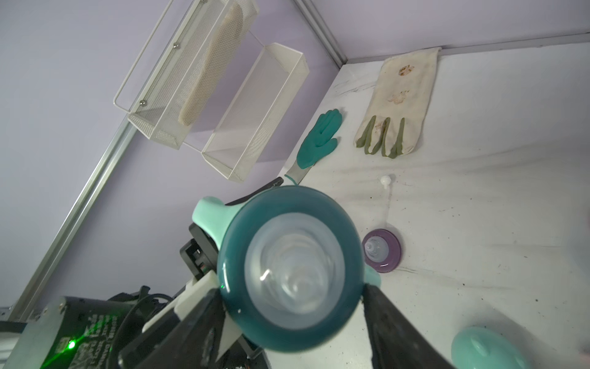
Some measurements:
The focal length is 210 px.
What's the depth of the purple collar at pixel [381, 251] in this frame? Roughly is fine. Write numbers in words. Thirty-four centimetres.
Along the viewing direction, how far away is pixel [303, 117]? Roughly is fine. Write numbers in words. Seventy centimetres.
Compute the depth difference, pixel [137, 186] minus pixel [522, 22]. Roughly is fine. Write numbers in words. Eighteen centimetres.
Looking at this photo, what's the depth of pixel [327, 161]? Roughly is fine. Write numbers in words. Fifty-five centimetres.
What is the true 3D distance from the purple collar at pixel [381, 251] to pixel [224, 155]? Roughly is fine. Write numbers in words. Forty-five centimetres.
